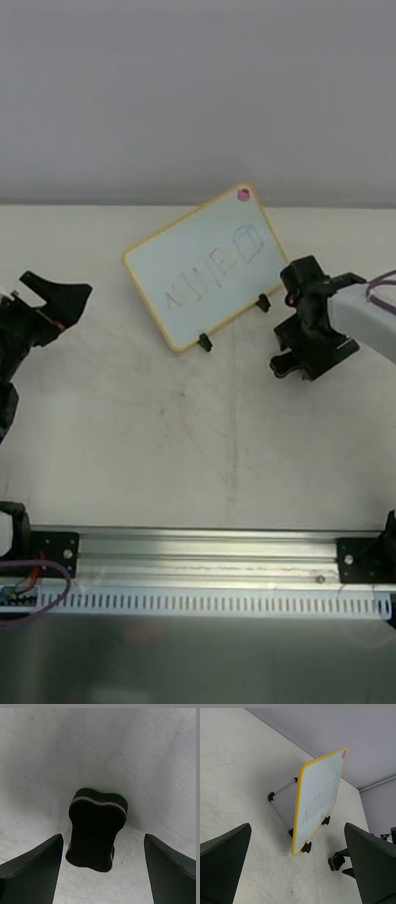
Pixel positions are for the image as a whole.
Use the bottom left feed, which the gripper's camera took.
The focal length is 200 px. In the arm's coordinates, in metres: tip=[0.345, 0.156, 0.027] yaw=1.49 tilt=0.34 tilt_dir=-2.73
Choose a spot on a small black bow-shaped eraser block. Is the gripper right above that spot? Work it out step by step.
Small black bow-shaped eraser block: pixel (95, 829)
Spot straight below the gripper: (100, 841)
Error right in the image ≈ -0.004 m
Error up in the image ≈ 0.010 m
Image right, in the arm's axes = (cos(yaw), sin(yaw)) = (cos(1.49), sin(1.49)) = (0.081, 0.997)
Image up, in the arm's axes = (-sin(yaw), cos(yaw)) = (-0.997, 0.081)
Move = error right × image right + error up × image up = -0.004 × (0.081, 0.997) + 0.010 × (-0.997, 0.081) = (-0.010, -0.003) m
Goal = tip + move = (0.345, 0.156) + (-0.010, -0.003) = (0.335, 0.153) m
Length of the move = √((-0.010)² + (-0.003)²) = 0.010 m
Lined up (within 0.02 m)? 0.010 < 0.02, so yes
